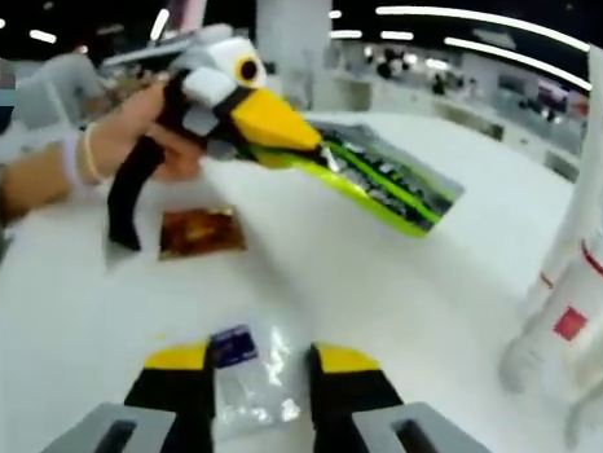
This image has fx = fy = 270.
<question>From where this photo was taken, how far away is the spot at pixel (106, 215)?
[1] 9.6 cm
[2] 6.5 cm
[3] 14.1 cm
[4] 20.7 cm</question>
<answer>[4] 20.7 cm</answer>
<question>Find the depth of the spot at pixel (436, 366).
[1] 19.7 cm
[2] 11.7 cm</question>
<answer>[2] 11.7 cm</answer>
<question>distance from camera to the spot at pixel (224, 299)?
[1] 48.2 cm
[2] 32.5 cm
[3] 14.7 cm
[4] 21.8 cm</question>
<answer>[3] 14.7 cm</answer>
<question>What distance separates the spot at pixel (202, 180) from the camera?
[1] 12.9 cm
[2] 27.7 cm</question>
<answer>[2] 27.7 cm</answer>
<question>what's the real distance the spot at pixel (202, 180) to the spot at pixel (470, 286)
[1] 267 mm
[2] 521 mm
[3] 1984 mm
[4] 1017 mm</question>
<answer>[1] 267 mm</answer>
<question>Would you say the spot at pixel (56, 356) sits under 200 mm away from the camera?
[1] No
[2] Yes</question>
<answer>[2] Yes</answer>
